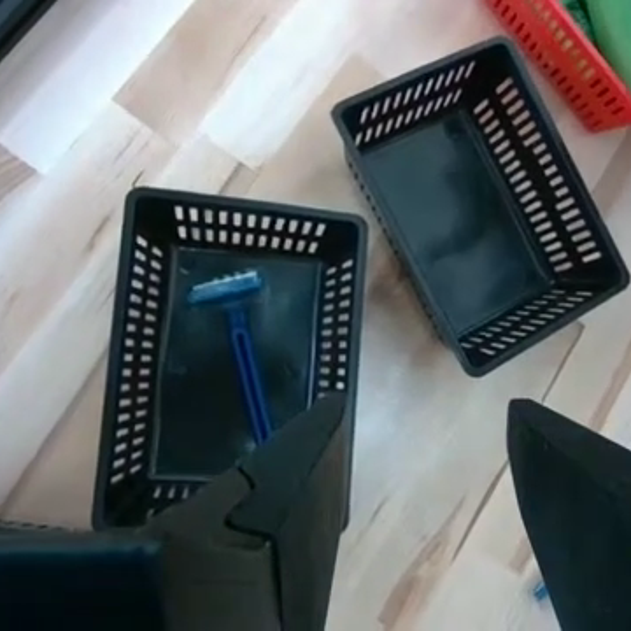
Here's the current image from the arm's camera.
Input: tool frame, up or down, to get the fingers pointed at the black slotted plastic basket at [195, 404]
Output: down
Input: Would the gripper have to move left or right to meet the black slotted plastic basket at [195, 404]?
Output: left
